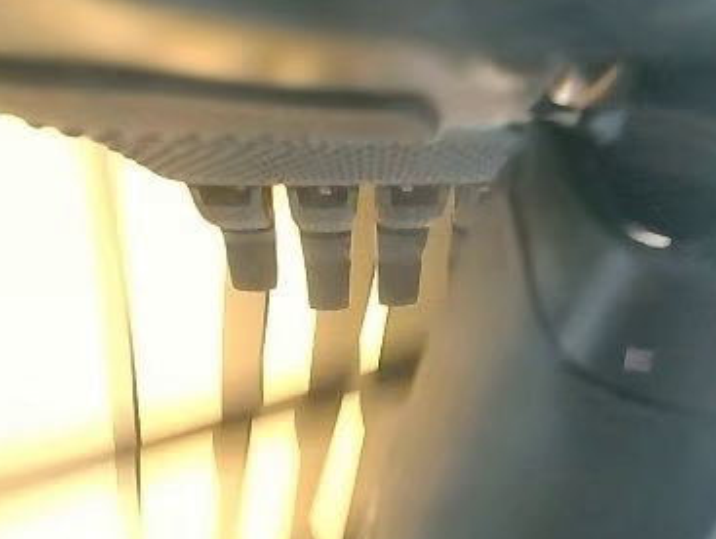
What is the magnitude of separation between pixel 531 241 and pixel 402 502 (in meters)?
0.033

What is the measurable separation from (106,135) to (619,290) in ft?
0.184

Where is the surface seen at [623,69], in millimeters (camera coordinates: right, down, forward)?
(23, -17, 53)

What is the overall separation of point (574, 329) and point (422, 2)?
0.028m

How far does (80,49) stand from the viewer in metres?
0.057

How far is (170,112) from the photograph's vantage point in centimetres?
6.4

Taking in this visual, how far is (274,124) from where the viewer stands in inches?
2.57

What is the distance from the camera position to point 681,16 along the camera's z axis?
0.161ft

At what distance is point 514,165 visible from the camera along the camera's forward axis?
0.057 meters

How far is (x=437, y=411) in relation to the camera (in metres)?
0.061

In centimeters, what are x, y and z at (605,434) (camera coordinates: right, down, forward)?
(2.1, 1.4, 4.8)

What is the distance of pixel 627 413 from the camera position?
47 mm

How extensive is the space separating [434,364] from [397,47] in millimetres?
31

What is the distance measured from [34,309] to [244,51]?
0.672m

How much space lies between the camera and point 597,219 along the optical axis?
48mm

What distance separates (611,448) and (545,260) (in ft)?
0.056

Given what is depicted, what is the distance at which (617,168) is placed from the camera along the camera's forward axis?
0.052 m

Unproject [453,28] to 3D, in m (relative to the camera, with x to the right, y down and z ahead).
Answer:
(0.008, -0.019, 0.051)
